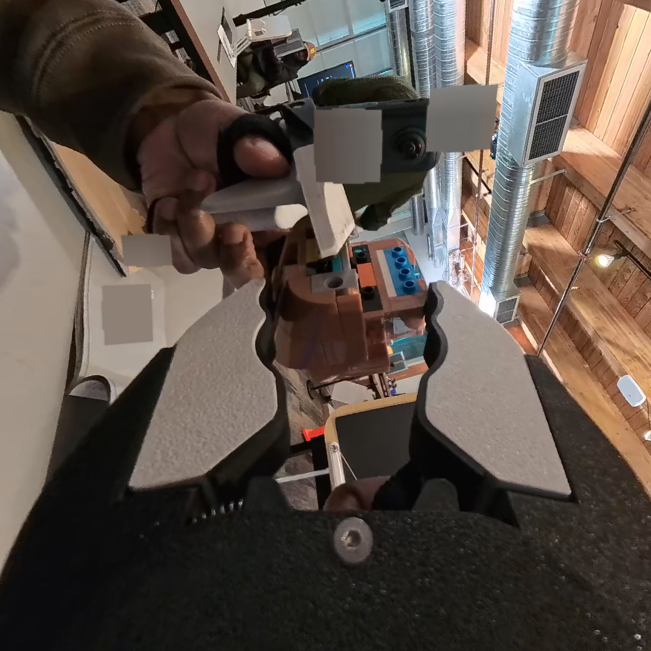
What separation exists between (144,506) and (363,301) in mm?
89

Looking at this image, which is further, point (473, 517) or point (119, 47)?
point (119, 47)

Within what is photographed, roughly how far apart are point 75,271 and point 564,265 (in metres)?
4.38

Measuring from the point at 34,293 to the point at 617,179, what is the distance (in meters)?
2.91

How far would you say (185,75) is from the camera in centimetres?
20.9

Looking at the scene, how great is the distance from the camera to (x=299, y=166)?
130mm

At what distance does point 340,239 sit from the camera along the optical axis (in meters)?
0.12

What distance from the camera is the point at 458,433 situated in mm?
70

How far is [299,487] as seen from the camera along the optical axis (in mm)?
3094

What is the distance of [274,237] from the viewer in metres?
0.21

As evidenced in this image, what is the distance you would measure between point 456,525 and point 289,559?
0.083 ft

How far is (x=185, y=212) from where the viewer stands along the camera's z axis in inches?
7.29

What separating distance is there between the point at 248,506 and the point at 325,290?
0.07 m

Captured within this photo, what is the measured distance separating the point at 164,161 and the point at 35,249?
0.756 ft

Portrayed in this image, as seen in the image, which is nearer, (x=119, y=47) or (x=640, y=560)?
(x=640, y=560)

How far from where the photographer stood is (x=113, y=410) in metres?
0.08

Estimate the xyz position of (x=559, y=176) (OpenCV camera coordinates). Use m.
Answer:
(2.591, -1.639, 3.424)

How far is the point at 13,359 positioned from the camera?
0.30m

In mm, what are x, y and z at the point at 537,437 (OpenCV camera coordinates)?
(44, 23, 68)

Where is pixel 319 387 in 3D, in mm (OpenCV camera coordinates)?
(-40, 828, 4749)
